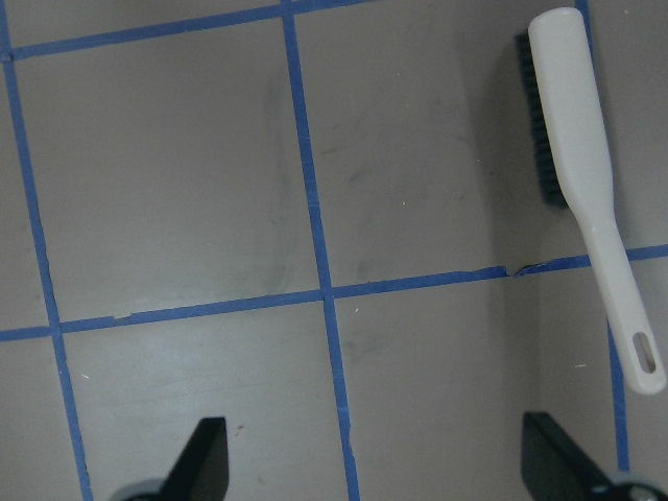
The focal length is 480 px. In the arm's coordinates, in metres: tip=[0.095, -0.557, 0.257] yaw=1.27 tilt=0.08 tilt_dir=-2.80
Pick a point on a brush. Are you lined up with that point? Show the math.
Brush: at (574, 166)
Where the gripper would land: (365, 308)
Error right in the picture ≈ 0.152 m
Error up in the picture ≈ 0.111 m
Picture right, in the arm's axes = (cos(yaw), sin(yaw)) = (cos(1.27), sin(1.27)) = (0.296, 0.955)
Picture up, in the arm's axes = (-sin(yaw), cos(yaw)) = (-0.955, 0.296)
Move = error right · picture right + error up · picture up = 0.152 · (0.296, 0.955) + 0.111 · (-0.955, 0.296) = (-0.061, 0.178) m
Goal = tip + move = (0.095, -0.557) + (-0.061, 0.178) = (0.034, -0.379) m
Length of the move = √((-0.061)² + 0.178²) = 0.188 m
Lined up (within 0.02 m)? 0.188 ≥ 0.02, so no
